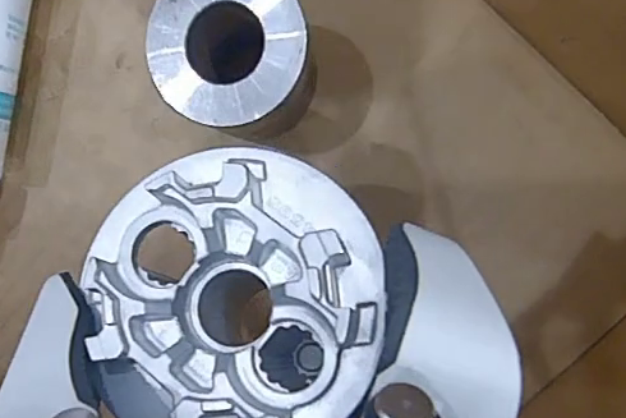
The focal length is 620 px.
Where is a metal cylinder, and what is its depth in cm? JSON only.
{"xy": [207, 54], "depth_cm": 16.4}
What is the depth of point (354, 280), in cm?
10.9
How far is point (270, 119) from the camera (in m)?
0.158
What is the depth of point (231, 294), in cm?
11.7
